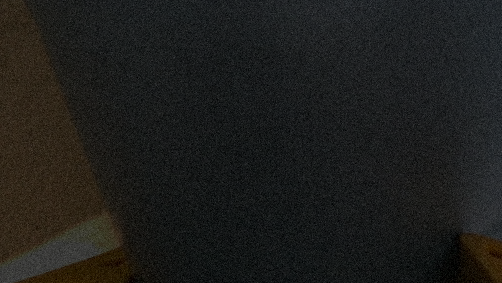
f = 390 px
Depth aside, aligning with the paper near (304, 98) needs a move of 0 mm to the right and 47 mm up.
